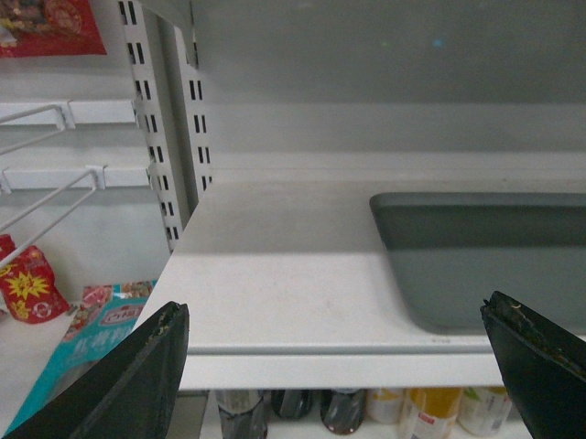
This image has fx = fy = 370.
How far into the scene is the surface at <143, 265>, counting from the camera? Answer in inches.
Somewhere near 27.2 in.

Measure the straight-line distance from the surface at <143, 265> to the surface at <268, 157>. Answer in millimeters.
About 321 mm apart.

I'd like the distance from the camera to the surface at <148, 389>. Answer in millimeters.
80 mm, roughly.

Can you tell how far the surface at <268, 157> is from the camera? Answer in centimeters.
Around 59.3 cm.

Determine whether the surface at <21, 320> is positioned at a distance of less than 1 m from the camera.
yes

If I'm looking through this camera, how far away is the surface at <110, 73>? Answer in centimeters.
Somewhere near 52.0 cm.

